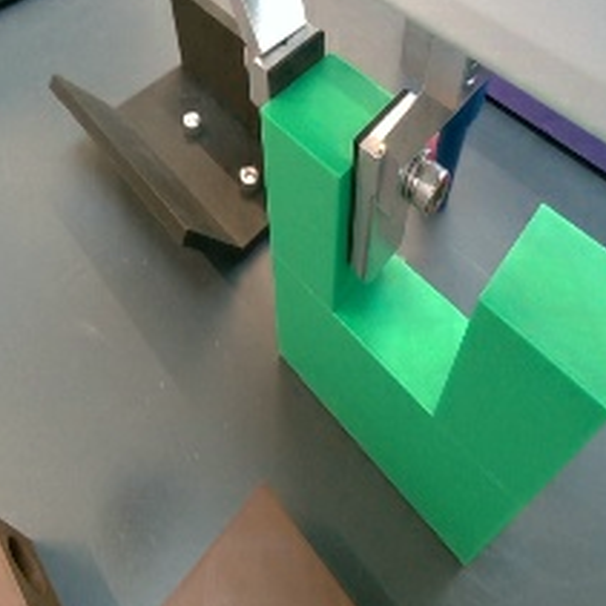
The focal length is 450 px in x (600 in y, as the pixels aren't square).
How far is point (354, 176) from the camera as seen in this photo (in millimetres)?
121

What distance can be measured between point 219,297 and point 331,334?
0.079 m

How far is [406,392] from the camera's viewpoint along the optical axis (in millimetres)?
142

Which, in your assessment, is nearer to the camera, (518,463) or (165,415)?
(518,463)

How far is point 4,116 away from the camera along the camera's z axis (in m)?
0.283

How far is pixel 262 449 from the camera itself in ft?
0.614

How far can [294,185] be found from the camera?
13.4 centimetres

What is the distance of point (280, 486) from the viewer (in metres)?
0.180

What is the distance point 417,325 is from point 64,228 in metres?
0.193

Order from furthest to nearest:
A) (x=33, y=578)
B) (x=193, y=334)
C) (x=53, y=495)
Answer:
(x=193, y=334), (x=53, y=495), (x=33, y=578)

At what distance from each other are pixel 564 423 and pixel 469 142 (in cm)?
20.2

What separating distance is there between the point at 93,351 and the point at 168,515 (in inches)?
2.81

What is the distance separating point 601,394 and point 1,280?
0.254 meters

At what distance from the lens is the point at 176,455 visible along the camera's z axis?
0.610 feet

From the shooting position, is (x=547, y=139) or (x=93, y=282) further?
(x=547, y=139)

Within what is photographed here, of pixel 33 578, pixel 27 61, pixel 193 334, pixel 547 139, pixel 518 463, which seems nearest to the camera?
pixel 518 463

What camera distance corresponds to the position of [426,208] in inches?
4.65

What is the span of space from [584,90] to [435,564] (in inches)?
5.60

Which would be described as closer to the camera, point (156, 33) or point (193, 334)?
point (193, 334)

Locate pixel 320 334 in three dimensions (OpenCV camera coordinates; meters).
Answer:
(0.007, 0.009, 0.168)

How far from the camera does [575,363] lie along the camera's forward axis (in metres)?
0.092

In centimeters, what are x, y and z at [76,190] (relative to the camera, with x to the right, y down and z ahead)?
(-12.8, -4.8, 25.4)

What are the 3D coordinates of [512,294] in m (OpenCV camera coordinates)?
(0.047, -0.001, 0.100)
